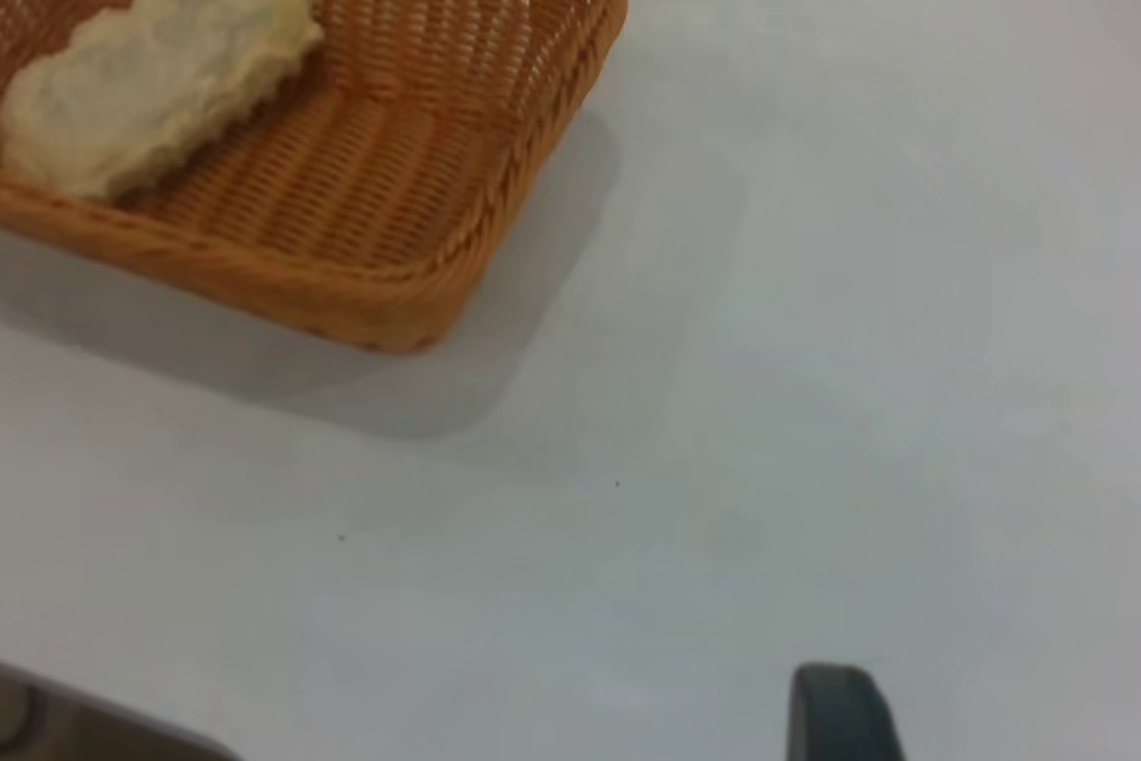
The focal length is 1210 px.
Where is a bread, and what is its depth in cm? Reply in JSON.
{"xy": [156, 74], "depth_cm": 48.6}
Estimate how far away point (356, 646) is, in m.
0.43
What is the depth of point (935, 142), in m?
0.58
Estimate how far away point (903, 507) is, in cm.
47.5
